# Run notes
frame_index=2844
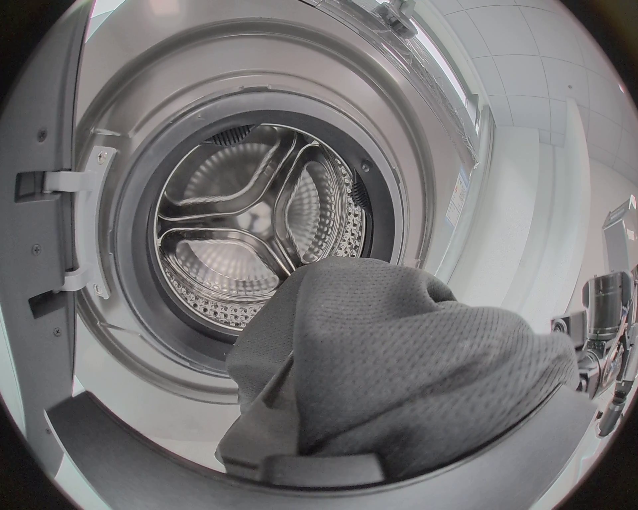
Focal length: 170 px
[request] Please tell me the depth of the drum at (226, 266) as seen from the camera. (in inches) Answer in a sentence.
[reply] I'd say 16.2 inches.
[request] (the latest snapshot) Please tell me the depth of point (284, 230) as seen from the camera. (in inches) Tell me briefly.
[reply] Roughly 17.5 inches from the viewpoint.
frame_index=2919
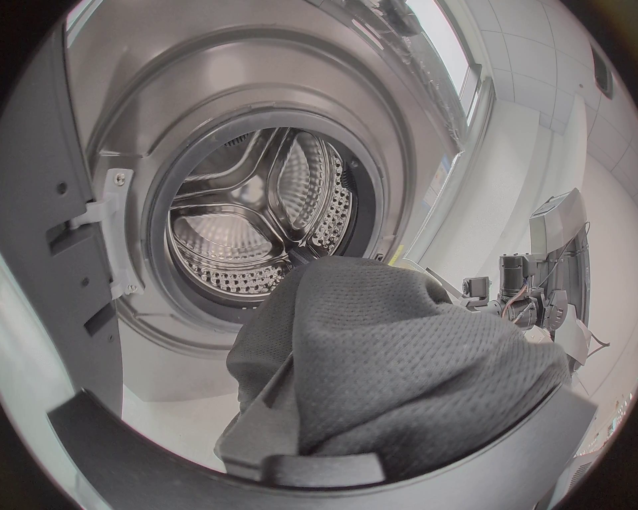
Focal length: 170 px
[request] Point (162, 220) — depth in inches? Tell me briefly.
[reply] Around 4.6 inches.
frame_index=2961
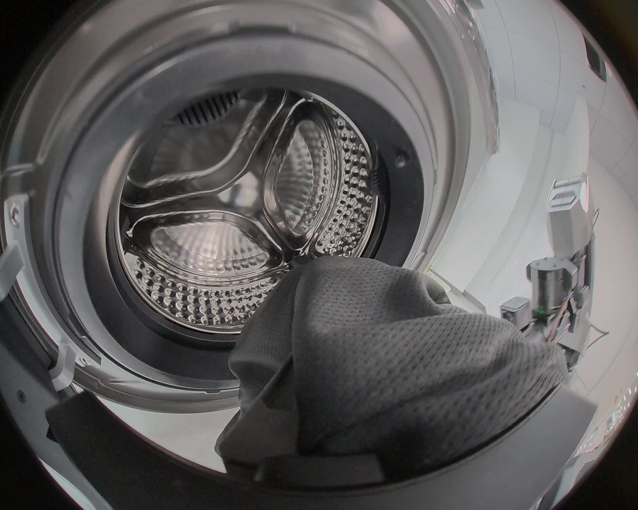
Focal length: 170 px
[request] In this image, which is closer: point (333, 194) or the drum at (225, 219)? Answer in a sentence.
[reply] It looks like the drum at (225, 219) is nearer.
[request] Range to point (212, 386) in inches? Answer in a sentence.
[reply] It's roughly 5.6 inches from the lens.
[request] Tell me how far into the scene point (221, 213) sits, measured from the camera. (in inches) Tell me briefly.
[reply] 12.8 inches from the camera.
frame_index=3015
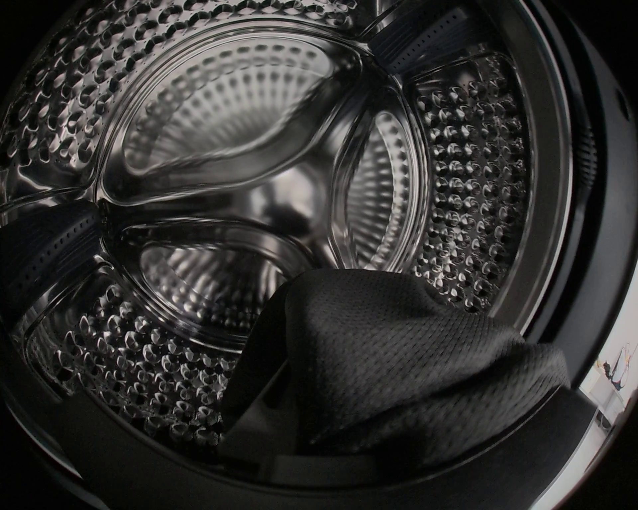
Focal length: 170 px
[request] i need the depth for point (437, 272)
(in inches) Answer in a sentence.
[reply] That's 10.4 inches.
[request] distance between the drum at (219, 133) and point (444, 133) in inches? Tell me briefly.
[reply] roughly 12.4 inches
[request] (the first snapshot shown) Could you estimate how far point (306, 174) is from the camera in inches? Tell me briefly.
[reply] 17.1 inches, roughly.
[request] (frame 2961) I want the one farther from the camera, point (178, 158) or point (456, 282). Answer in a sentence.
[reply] Point (456, 282) is more distant.
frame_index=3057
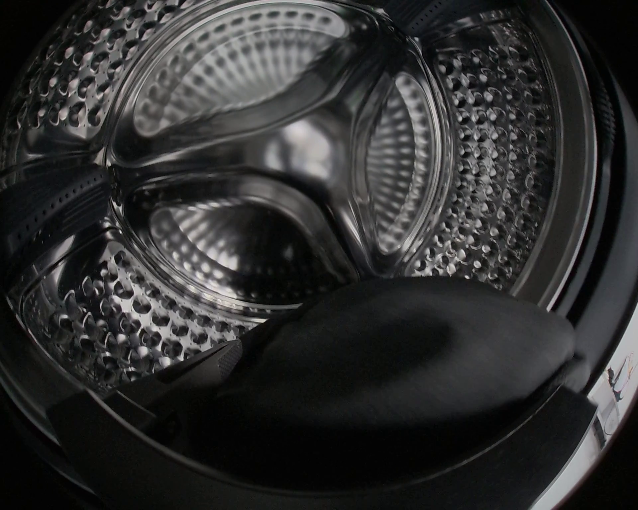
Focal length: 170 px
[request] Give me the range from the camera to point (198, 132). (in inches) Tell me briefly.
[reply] 5.3 inches or so.
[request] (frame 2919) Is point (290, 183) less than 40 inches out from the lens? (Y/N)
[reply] Y
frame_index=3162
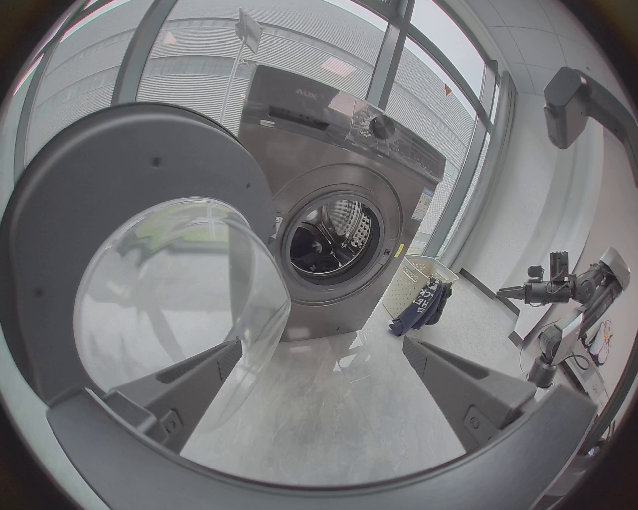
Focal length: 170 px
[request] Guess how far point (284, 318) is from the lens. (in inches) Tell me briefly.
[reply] Maybe 11.1 inches.
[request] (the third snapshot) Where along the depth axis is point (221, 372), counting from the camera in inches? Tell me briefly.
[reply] About 6.3 inches from the camera.
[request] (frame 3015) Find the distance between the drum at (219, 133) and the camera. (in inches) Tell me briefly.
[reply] 5.8 inches or so.
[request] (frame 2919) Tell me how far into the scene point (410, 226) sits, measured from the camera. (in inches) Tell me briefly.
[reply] Approximately 12.9 inches.
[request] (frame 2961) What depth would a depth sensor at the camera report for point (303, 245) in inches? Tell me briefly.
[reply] Depth: 20.1 inches.
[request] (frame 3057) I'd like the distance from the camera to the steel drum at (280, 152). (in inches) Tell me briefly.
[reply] 6.3 inches.
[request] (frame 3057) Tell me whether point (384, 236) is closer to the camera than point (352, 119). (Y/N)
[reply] N
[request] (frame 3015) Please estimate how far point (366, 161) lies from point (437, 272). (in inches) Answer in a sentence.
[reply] I'd say 8.6 inches.
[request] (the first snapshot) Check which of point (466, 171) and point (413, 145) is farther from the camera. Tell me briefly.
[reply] point (466, 171)
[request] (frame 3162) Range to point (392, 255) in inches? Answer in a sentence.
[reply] The depth is 22.9 inches.
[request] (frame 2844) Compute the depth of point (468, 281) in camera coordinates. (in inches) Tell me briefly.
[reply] About 64.0 inches from the camera.
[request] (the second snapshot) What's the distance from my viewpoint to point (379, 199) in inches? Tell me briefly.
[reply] Estimated at 9.4 inches.
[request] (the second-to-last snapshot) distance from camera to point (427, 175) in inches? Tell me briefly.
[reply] Close to 9.6 inches.
